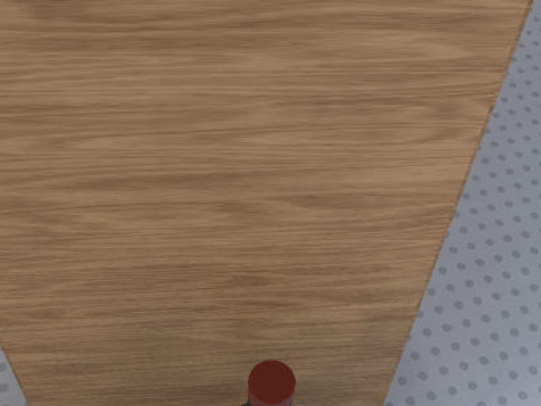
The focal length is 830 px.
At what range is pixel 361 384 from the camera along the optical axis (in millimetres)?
698

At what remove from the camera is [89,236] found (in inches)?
19.54

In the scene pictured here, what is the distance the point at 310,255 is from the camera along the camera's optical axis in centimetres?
53.2

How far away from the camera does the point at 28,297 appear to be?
0.546m

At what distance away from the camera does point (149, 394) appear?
681 mm

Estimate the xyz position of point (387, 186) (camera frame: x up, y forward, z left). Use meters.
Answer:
(0.010, 0.479, -0.068)

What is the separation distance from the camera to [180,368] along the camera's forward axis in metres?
0.647

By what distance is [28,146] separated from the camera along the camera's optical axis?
1.406ft

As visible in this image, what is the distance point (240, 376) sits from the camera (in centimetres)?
66.7

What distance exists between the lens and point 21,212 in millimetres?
473
